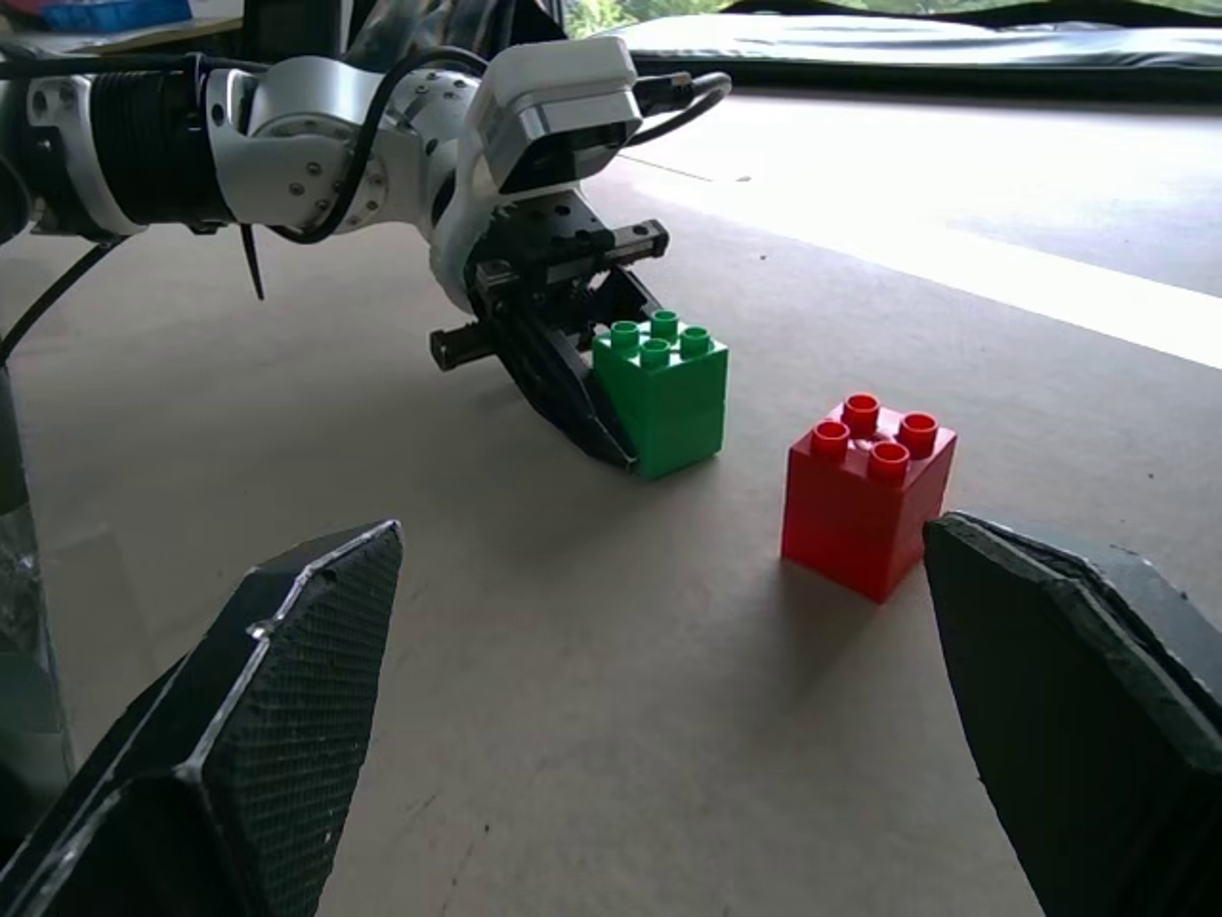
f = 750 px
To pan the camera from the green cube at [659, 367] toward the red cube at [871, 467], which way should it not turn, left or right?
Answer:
left
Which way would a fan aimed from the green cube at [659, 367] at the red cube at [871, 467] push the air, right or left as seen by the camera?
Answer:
right
